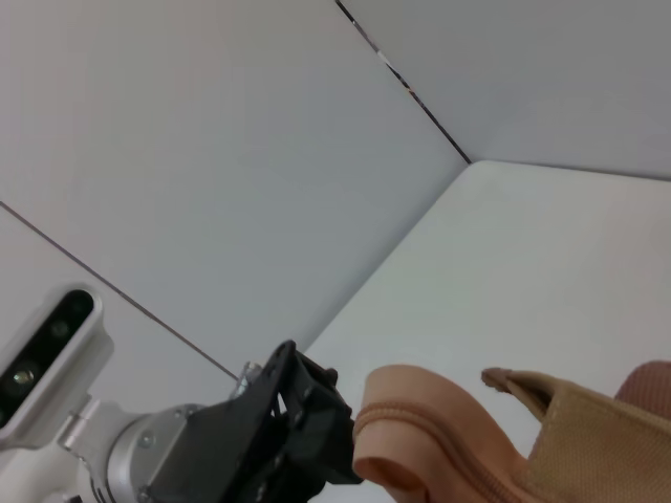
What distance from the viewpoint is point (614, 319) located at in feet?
1.576

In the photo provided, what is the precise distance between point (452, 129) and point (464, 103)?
7.7cm

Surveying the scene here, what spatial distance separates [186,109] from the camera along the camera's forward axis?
67.4 cm

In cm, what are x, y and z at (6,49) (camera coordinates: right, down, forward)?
(-31.4, -19.0, 59.8)

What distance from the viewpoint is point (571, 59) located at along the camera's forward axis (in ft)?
1.636

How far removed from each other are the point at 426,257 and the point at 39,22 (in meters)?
0.458

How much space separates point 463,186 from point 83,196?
431mm

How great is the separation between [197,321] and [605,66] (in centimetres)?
49.4

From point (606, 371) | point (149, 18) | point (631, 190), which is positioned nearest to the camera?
point (606, 371)

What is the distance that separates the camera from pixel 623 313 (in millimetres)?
479

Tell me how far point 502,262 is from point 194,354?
366 millimetres

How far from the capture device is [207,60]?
2.200 ft

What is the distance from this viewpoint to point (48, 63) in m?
0.615

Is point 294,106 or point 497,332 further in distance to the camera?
point 294,106

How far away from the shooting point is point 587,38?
0.466m

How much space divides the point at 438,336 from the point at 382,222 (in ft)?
0.726

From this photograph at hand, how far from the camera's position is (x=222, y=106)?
68.9 centimetres

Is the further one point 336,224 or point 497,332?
point 336,224

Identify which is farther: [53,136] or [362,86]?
[362,86]

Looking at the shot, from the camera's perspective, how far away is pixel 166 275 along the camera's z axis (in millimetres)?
707

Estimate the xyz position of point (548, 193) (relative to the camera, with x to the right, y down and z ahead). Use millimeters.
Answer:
(208, -60, 644)

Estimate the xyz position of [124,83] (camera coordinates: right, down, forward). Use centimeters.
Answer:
(-22.0, -17.1, 64.5)

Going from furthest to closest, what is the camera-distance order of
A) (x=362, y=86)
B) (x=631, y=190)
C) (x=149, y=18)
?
(x=362, y=86) → (x=149, y=18) → (x=631, y=190)
